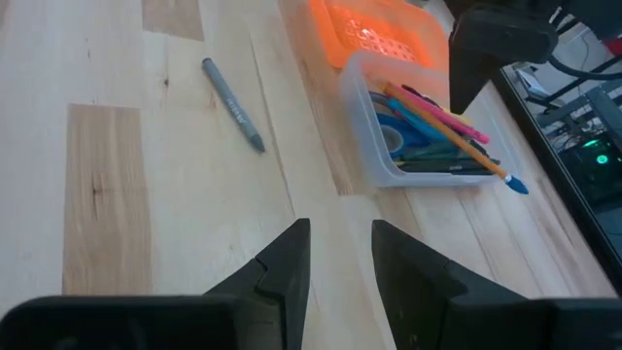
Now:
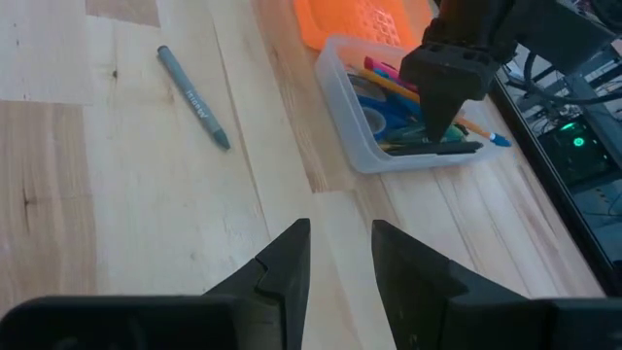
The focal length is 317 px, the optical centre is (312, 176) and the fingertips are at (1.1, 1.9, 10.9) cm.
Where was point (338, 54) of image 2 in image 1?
[361, 71]
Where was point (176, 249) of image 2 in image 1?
[217, 241]
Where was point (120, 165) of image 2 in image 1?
[171, 163]
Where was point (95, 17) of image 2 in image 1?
[150, 33]
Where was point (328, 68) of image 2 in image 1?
[350, 84]
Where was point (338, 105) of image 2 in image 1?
[358, 121]
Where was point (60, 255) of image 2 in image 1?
[121, 240]
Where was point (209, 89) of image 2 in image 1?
[247, 96]
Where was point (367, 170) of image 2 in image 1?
[382, 184]
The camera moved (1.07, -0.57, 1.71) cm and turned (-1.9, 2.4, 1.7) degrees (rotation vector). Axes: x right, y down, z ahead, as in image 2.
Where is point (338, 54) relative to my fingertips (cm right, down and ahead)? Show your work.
In image 1: (361, 71)
Lens distortion: small
Without the rotation = (361, 71) rotated by (1.9, -2.4, -1.7) degrees = (345, 59)
Shift in x = 345 - 338 = 7 px, too small to triangulate
Estimated depth ~ 29.7 cm
Right of the camera = (x - centre x) * depth / focal length = (338 - 312) * 29.7 / 317 = 2.4 cm
Down from the camera = (y - centre y) * depth / focal length = (54 - 176) * 29.7 / 317 = -11.4 cm
From the fingertips = (right, down, depth) - fingertips = (2.4, -11.4, 29.7) - (1.1, 1.9, 10.9) = (1.3, -13.3, 18.8) cm
Between the fingers? no
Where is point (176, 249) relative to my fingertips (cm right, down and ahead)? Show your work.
In image 1: (217, 241)
Lens distortion: small
Without the rotation = (217, 241) rotated by (1.9, -2.4, -1.7) degrees = (205, 234)
Shift in x = 205 - 176 = 29 px
Pixels from centre = 205 - 312 = -107 px
Depth = (focal length * move right - pixels from centre * move ahead) / shift = (317 * 1.07 - (-107) * 1.71) / 29 = (339.19 - (-182.97)) / 29 = 522.16 / 29 = 18.0 cm
Right of the camera = (x - centre x) * depth / focal length = (176 - 312) * 18.0 / 317 = -7.7 cm
Down from the camera = (y - centre y) * depth / focal length = (249 - 176) * 18.0 / 317 = 4.1 cm
From the fingertips = (right, down, depth) - fingertips = (-7.7, 4.1, 18.0) - (1.1, 1.9, 10.9) = (-8.8, 2.2, 7.1) cm
Between the fingers? no
